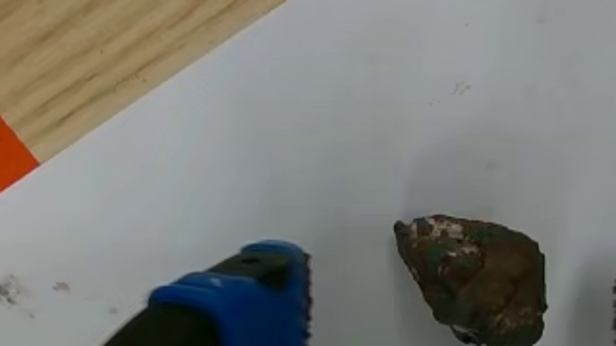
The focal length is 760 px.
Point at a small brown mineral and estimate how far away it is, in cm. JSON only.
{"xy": [476, 281], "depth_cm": 11.3}
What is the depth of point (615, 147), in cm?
12.5
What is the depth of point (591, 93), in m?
0.121
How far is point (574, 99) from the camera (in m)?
0.121
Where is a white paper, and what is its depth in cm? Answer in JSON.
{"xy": [588, 55], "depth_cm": 11.9}
